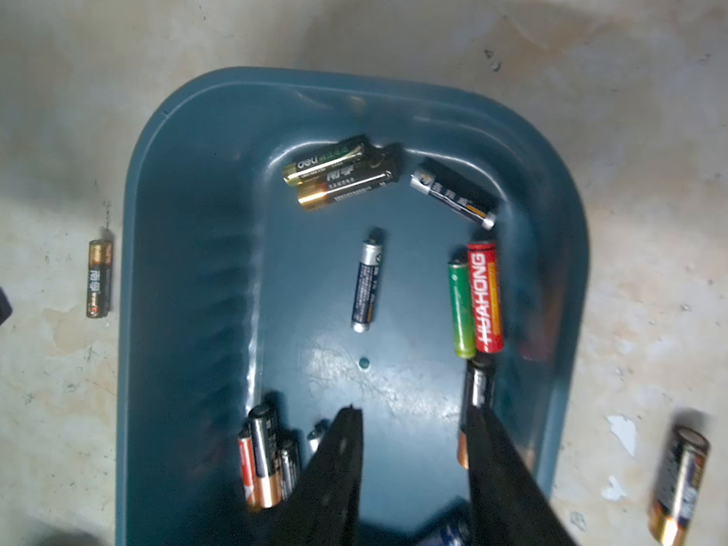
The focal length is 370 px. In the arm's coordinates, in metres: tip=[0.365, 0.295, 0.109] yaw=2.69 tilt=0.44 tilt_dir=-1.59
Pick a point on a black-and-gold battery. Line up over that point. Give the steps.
Black-and-gold battery: at (98, 282)
Going straight down, the gripper lands at: (441, 319)
Gap right in the picture ≈ -0.200 m
Gap up in the picture ≈ 0.007 m
Picture right, in the arm's axes = (cos(yaw), sin(yaw)) = (cos(2.69), sin(2.69)) = (-0.900, 0.436)
Picture up, in the arm's axes = (-sin(yaw), cos(yaw)) = (-0.436, -0.900)
Move = gap right * picture right + gap up * picture up = -0.200 * (-0.900, 0.436) + 0.007 * (-0.436, -0.900) = (0.177, -0.093) m
Goal = tip + move = (0.365, 0.295) + (0.177, -0.093) = (0.542, 0.202) m
Length of the move = sqrt(0.177^2 + (-0.093)^2) = 0.200 m
Already lined up (within 0.02 m)? 0.200 >= 0.02, so no
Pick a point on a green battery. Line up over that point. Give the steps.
Green battery: at (458, 266)
Going straight down, the gripper lands at: (441, 319)
Gap right in the picture ≈ 0.008 m
Gap up in the picture ≈ 0.027 m
Picture right, in the arm's axes = (cos(yaw), sin(yaw)) = (cos(2.69), sin(2.69)) = (-0.900, 0.436)
Picture up, in the arm's axes = (-sin(yaw), cos(yaw)) = (-0.436, -0.900)
Move = gap right * picture right + gap up * picture up = 0.008 * (-0.900, 0.436) + 0.027 * (-0.436, -0.900) = (-0.019, -0.021) m
Goal = tip + move = (0.365, 0.295) + (-0.019, -0.021) = (0.346, 0.274) m
Length of the move = sqrt((-0.019)^2 + (-0.021)^2) = 0.028 m
Already lined up (within 0.02 m)? 0.028 >= 0.02, so no
